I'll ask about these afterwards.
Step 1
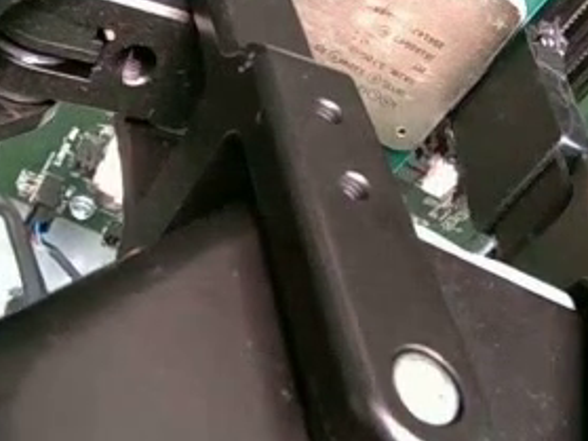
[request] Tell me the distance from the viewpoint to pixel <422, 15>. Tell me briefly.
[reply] Measured from the camera, pixel <422, 15> is 0.144 metres away.
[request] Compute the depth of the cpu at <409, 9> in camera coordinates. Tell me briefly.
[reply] The depth of the cpu at <409, 9> is 0.143 metres.
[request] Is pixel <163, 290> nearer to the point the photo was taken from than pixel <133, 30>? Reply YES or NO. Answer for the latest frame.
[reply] YES.
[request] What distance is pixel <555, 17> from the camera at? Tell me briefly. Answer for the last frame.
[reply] The depth of pixel <555, 17> is 0.208 metres.
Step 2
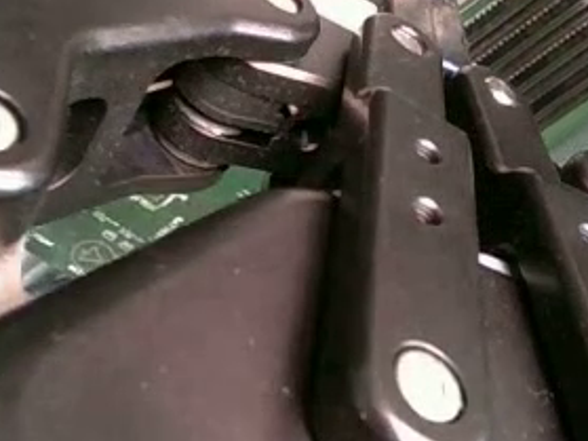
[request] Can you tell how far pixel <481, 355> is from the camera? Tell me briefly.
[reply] Pixel <481, 355> is at a depth of 0.075 metres.
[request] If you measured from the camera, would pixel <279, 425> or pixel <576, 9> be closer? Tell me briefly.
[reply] Of pixel <279, 425> and pixel <576, 9>, the camera is closer to pixel <279, 425>.
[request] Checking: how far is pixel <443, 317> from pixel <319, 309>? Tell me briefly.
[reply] The real-world distance between pixel <443, 317> and pixel <319, 309> is approximately 0.012 metres.
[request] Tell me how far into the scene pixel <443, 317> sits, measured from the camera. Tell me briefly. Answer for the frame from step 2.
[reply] From where the picture was taken, pixel <443, 317> is about 0.076 metres away.
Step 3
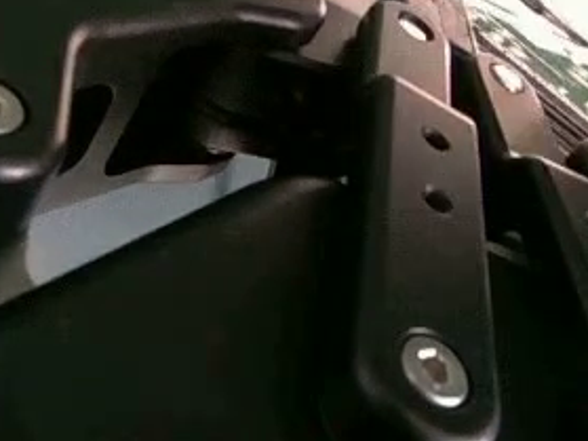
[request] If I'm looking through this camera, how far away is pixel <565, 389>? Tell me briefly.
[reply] The range from the camera to pixel <565, 389> is 0.087 metres.
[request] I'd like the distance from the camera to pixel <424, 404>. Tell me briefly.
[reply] The z-distance from the camera to pixel <424, 404> is 0.068 metres.
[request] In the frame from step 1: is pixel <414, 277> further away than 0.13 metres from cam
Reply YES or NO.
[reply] NO.
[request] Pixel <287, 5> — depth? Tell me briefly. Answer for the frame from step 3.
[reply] The estimated depth of pixel <287, 5> from the camera is 0.114 metres.
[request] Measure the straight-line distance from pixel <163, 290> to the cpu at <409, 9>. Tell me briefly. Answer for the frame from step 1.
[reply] Going straight from pixel <163, 290> to the cpu at <409, 9> covers 0.088 metres.
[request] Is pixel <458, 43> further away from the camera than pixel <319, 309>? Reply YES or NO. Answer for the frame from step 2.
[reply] YES.
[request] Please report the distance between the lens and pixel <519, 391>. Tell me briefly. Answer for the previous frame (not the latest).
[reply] In camera coordinates, pixel <519, 391> has a depth of 0.084 metres.
